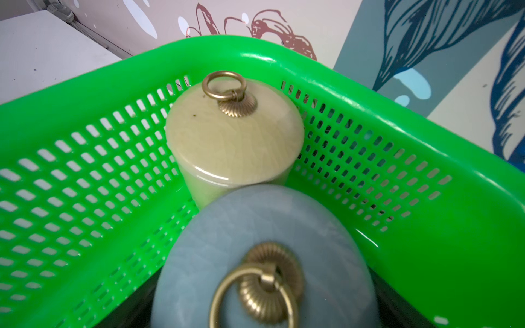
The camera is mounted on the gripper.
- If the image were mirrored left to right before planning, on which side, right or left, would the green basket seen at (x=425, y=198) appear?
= left
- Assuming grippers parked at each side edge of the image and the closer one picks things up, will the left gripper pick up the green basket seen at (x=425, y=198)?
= no
